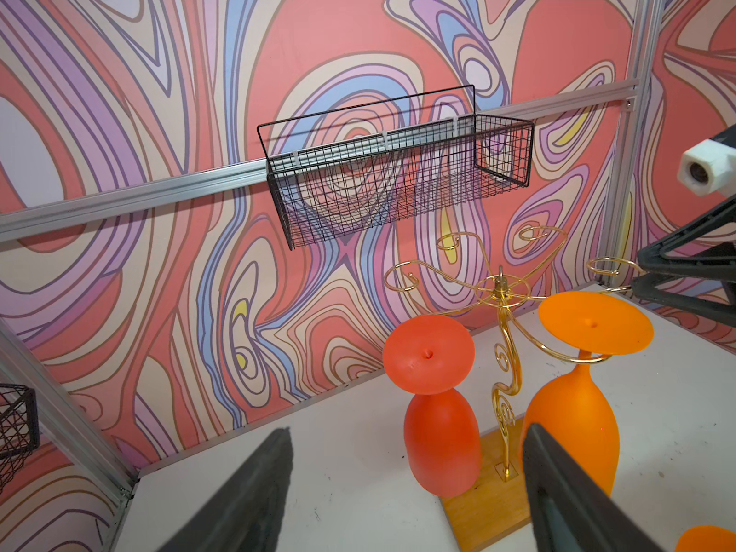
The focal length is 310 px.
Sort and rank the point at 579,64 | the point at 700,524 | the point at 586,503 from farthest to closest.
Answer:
the point at 579,64 > the point at 700,524 > the point at 586,503

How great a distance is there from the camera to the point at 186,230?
53.0 centimetres

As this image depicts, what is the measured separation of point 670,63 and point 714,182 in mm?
567

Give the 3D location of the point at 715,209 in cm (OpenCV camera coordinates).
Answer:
(24.2, -4.3, 18.9)

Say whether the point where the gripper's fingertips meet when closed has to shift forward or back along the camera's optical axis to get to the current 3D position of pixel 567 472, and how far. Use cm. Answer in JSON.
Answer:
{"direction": "back", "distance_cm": 2.7}

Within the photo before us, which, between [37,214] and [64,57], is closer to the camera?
[64,57]

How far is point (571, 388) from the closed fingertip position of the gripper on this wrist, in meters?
0.235

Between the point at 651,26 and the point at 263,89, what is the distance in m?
0.760

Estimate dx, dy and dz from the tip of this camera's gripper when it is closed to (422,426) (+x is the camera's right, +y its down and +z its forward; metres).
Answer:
(0.043, 0.082, 0.190)

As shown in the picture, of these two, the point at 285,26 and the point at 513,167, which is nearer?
the point at 285,26

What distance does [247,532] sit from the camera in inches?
3.08

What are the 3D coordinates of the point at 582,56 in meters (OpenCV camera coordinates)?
(0.441, -0.422, 0.580)

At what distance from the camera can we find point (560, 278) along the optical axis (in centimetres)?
80.4

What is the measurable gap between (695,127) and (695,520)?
642 mm

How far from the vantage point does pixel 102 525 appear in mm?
594

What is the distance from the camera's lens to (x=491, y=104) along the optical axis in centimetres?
58.3

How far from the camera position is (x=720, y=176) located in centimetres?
21.8

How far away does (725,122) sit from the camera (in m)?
0.496

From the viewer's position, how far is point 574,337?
0.212 metres

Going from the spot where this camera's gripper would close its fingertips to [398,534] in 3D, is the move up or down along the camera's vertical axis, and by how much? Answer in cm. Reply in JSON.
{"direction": "down", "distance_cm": 29.4}

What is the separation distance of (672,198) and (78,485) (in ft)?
4.136

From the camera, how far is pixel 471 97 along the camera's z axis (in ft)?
1.870

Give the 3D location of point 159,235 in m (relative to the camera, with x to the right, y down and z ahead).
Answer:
(-0.325, -0.060, 0.523)

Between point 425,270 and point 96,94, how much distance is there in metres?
0.585

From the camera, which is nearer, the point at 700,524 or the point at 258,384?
the point at 700,524

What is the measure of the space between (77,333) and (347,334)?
44.2 cm

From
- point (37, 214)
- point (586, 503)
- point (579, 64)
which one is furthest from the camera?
point (579, 64)
